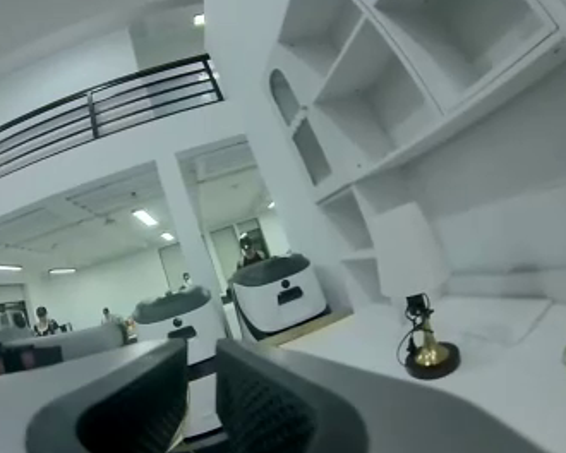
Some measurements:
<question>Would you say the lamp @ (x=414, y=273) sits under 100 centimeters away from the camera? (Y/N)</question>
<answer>Y</answer>
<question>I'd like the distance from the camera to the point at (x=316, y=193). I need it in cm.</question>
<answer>110.0 centimeters</answer>
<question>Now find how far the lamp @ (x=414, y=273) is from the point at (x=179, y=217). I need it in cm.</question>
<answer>206.8 centimeters</answer>
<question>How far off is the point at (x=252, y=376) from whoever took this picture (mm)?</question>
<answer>84 millimeters</answer>
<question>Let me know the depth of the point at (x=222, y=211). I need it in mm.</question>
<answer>4198 millimeters</answer>
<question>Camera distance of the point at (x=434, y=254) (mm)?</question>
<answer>549 millimeters</answer>
